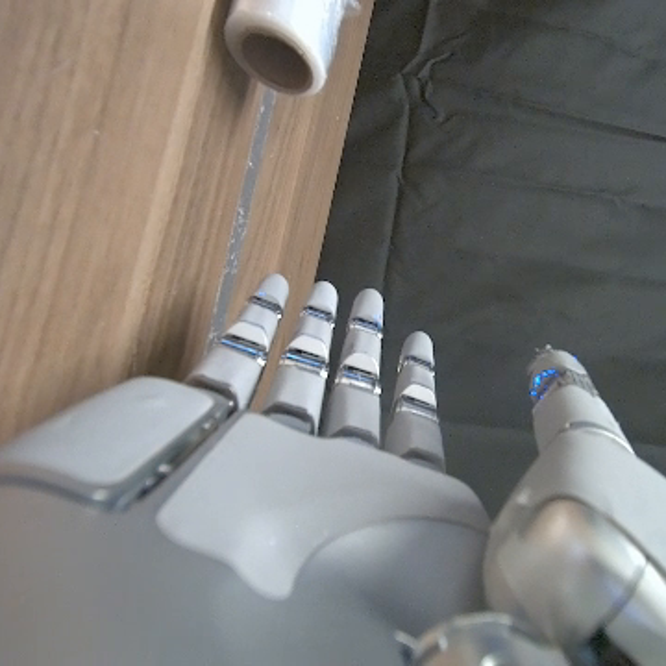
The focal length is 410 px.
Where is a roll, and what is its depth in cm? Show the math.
Pixel: (280, 30)
Endpoints: (228, 47), (333, 47)
Span in the image = 333 - 228 = 105 px
True span ≈ 4.6 cm
Depth = focal length · true span / span in the image = 410 · 4.6 / 105 = 18.0 cm
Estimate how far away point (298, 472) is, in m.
0.069
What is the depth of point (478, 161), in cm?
52.0
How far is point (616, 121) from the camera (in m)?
0.533
